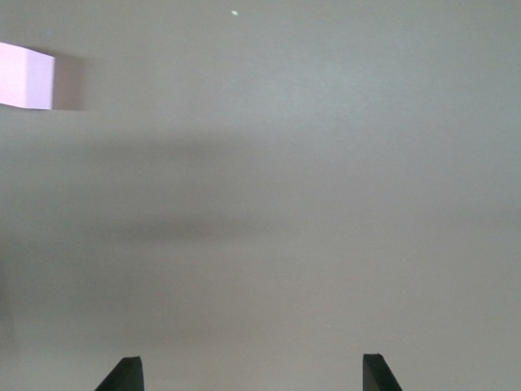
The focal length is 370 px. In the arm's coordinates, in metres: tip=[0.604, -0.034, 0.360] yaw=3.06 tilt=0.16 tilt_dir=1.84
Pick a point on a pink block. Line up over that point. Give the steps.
Pink block: at (9, 74)
Spot straight below the gripper: (252, 199)
Gap right in the image ≈ -0.255 m
Gap up in the image ≈ 0.155 m
Image right, in the arm's axes = (cos(yaw), sin(yaw)) = (cos(3.06), sin(3.06)) = (-0.997, 0.082)
Image up, in the arm's axes = (-sin(yaw), cos(yaw)) = (-0.082, -0.997)
Move = gap right · image right + gap up · image up = -0.255 · (-0.997, 0.082) + 0.155 · (-0.082, -0.997) = (0.242, -0.175) m
New position = tip + move = (0.604, -0.034) + (0.242, -0.175) = (0.846, -0.209) m
Length of the move = √(0.242² + (-0.175)²) = 0.299 m
Lined up before the move (within 0.02 m)? 0.299 ≥ 0.02, so no
